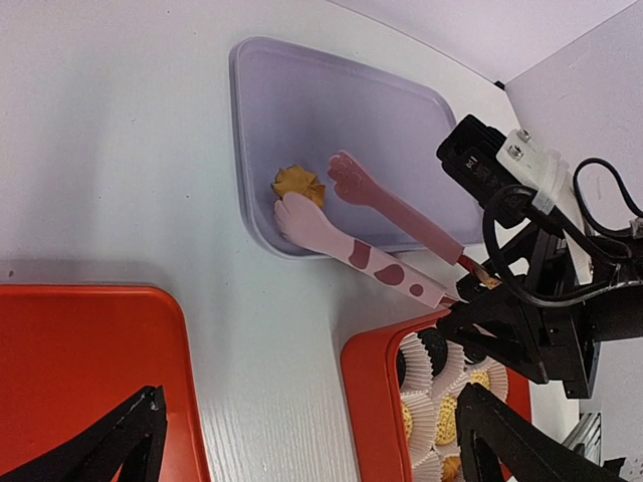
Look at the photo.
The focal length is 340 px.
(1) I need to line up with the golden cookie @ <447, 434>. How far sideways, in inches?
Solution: Right by 4.9in
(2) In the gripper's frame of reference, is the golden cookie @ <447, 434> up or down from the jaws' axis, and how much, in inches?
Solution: Down by 7.4in
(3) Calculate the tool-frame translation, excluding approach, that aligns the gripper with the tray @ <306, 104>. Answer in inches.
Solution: Left by 0.2in; up by 2.6in
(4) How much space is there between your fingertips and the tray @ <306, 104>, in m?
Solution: ~0.280m
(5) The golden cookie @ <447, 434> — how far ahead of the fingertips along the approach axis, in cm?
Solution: ~9.5cm
